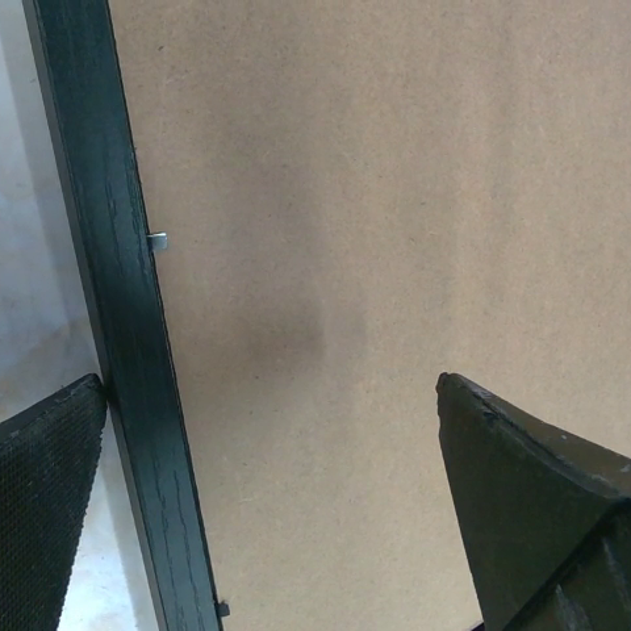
the cardboard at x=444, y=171 observed depth:
19cm
the cardboard side-to-side offset relative to the gripper:
6cm right
